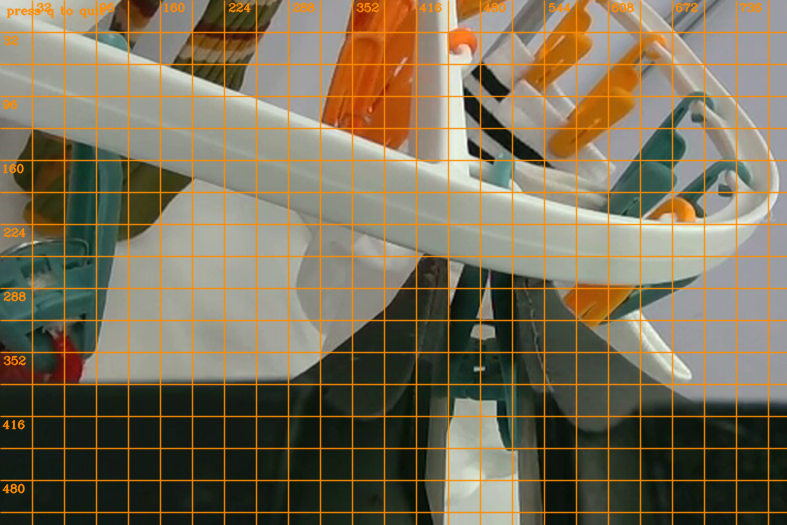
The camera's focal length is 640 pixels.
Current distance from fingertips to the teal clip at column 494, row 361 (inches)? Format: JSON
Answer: {"estimate_in": 0.9}
